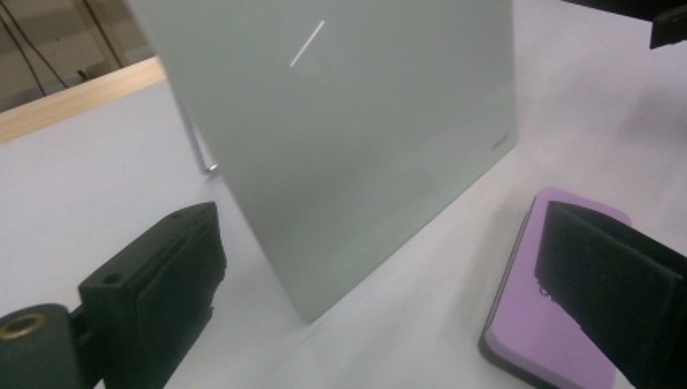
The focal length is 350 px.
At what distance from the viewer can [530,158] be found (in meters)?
0.27

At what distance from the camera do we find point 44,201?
10.31 inches

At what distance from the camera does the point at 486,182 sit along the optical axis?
10.19 inches

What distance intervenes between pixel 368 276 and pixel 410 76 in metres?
0.12

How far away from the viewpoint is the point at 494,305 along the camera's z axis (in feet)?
0.60

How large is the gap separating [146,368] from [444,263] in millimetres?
183

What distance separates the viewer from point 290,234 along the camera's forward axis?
0.556ft

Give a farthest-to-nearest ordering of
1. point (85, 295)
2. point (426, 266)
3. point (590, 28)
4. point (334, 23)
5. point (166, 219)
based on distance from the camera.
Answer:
point (590, 28), point (426, 266), point (334, 23), point (166, 219), point (85, 295)

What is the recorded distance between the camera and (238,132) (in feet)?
0.46

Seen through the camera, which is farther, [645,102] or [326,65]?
[645,102]

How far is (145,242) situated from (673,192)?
323 millimetres

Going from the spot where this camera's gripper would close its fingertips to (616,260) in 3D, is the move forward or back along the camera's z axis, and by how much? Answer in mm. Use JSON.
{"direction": "back", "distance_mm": 45}

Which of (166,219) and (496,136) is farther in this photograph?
(496,136)

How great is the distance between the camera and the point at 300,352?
0.18 m

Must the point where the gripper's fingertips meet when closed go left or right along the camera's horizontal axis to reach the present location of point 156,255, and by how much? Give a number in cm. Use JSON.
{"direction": "left", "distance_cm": 4.5}

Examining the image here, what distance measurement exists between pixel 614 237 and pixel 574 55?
38.9 cm

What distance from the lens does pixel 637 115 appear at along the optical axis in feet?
0.99

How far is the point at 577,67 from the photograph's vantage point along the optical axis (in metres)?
0.36

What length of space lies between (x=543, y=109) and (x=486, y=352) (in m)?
0.23

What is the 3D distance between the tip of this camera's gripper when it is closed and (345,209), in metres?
0.07

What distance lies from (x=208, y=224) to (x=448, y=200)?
7.54 inches

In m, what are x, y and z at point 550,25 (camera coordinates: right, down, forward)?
(0.248, -0.204, 0.420)

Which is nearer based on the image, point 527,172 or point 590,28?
point 527,172

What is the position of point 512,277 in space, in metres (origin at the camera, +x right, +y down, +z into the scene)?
(0.086, 0.042, 0.178)

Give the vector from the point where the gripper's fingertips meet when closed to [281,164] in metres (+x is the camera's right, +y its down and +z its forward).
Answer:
(-0.037, -0.021, 0.042)

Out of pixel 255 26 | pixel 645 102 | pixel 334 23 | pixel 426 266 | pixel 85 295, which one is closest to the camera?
pixel 85 295

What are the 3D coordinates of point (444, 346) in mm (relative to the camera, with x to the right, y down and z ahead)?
(53, 79, 184)
